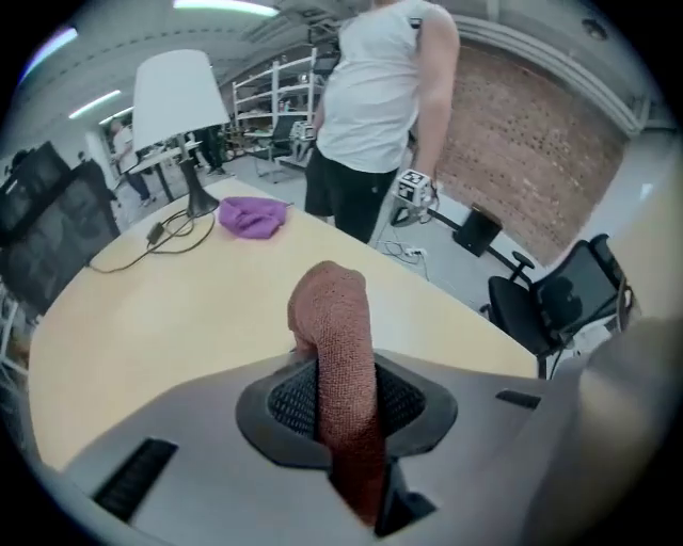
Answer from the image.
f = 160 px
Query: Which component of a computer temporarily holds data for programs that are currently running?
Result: Random-access memory (RAM)
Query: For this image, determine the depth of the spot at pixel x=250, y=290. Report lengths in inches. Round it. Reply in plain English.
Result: The photo places the spot at pixel x=250, y=290 at a depth of 9 inches.
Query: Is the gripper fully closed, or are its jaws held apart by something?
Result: The jaws are held apart by a piece of cloth gripped between them.
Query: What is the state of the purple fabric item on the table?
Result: Crumpled
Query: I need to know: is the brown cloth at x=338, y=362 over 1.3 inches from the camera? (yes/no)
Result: Yes.
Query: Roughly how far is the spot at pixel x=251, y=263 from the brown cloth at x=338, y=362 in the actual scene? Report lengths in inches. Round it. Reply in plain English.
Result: A straight line from the spot at pixel x=251, y=263 to the brown cloth at x=338, y=362 would be 9 inches long.
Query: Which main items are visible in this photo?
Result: Table, lamp, two cloths, cable, office chairs, shelving, people
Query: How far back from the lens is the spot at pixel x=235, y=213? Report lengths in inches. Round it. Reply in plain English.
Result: In camera coordinates, the spot at pixel x=235, y=213 has a depth of 10 inches.
